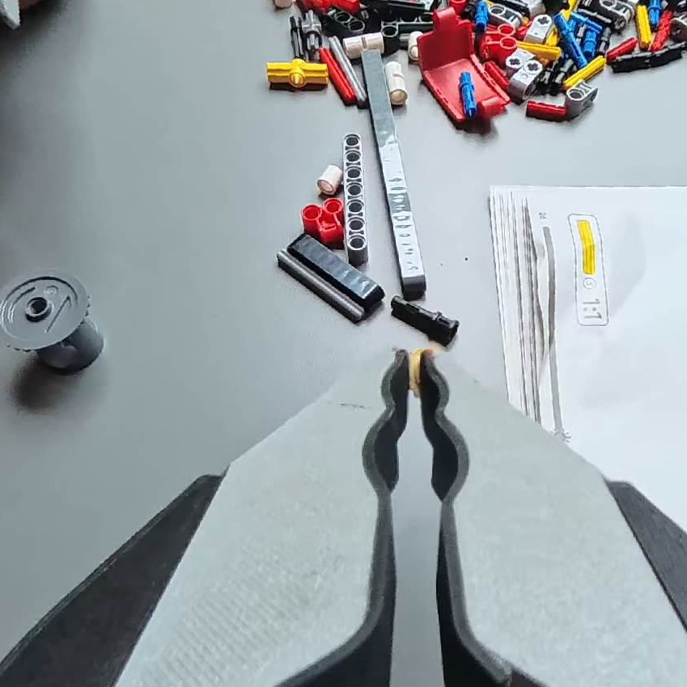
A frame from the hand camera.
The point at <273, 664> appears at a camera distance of 67 millimetres.
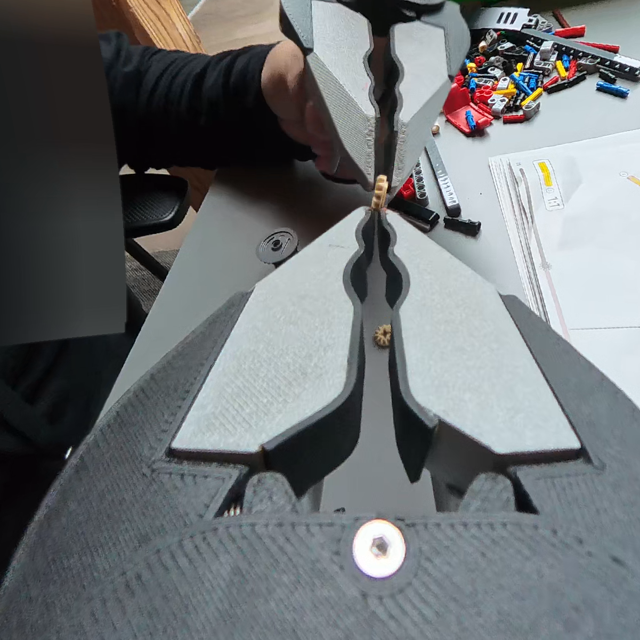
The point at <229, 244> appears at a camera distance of 331 millimetres.
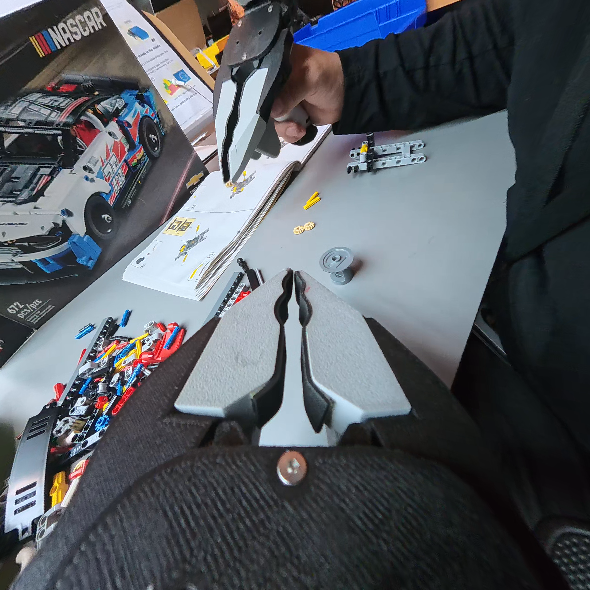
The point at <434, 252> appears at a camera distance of 204 millimetres.
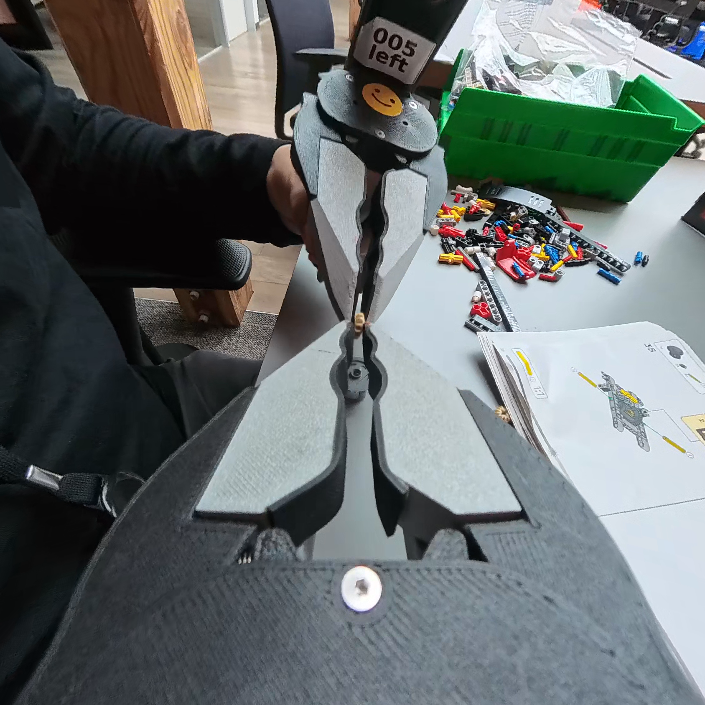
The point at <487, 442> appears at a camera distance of 78 millimetres.
